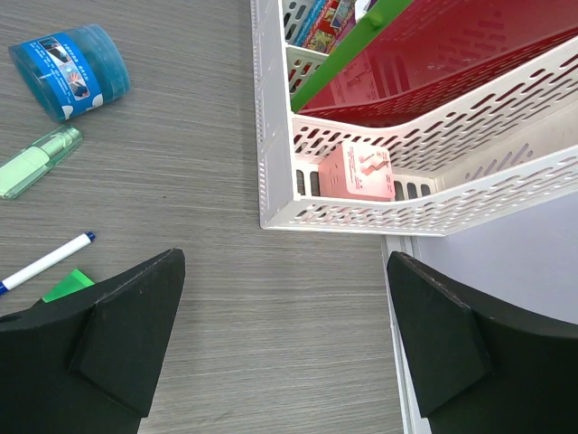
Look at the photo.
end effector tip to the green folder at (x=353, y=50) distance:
6.7 inches
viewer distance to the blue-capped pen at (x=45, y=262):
11.1 inches
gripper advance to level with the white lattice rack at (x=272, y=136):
8.2 inches
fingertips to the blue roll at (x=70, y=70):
10.2 inches
